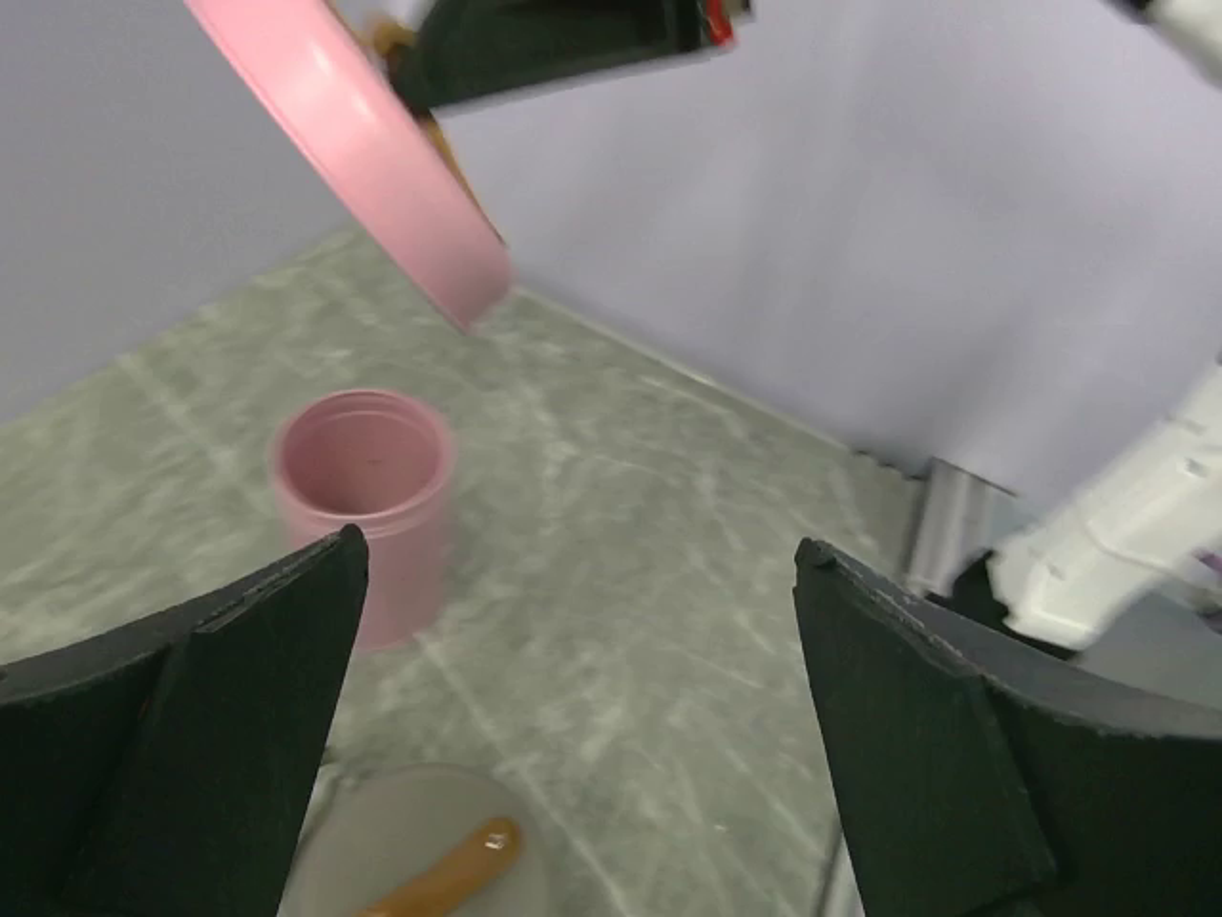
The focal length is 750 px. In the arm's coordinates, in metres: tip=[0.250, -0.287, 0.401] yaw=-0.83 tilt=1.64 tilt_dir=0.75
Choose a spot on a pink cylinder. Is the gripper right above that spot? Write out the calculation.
Pink cylinder: pixel (363, 459)
Going straight down, the gripper lands at: (491, 862)
Offset right in the picture ≈ -0.118 m
Offset up in the picture ≈ 0.272 m
Picture right, in the arm's axes = (cos(yaw), sin(yaw)) = (cos(-0.83), sin(-0.83)) = (0.675, -0.738)
Picture up, in the arm's axes = (-sin(yaw), cos(yaw)) = (0.738, 0.675)
Move = offset right × picture right + offset up × picture up = -0.118 × (0.675, -0.738) + 0.272 × (0.738, 0.675) = (0.121, 0.271) m
Goal = tip + move = (0.250, -0.287) + (0.121, 0.271) = (0.371, -0.016) m
Length of the move = √(0.121² + 0.271²) = 0.297 m
Lined up (within 0.02 m)? 0.297 ≥ 0.02, so no
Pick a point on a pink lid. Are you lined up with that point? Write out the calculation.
Pink lid: pixel (291, 48)
Going straight down, the gripper lands at: (491, 862)
Offset right in the picture ≈ -0.074 m
Offset up in the picture ≈ 0.080 m
Picture right, in the arm's axes = (cos(yaw), sin(yaw)) = (cos(-0.83), sin(-0.83)) = (0.675, -0.738)
Picture up, in the arm's axes = (-sin(yaw), cos(yaw)) = (0.738, 0.675)
Move = offset right × picture right + offset up × picture up = -0.074 × (0.675, -0.738) + 0.080 × (0.738, 0.675) = (0.009, 0.109) m
Goal = tip + move = (0.250, -0.287) + (0.009, 0.109) = (0.259, -0.178) m
Length of the move = √(0.009² + 0.109²) = 0.109 m
Lined up (within 0.02 m)? 0.109 ≥ 0.02, so no
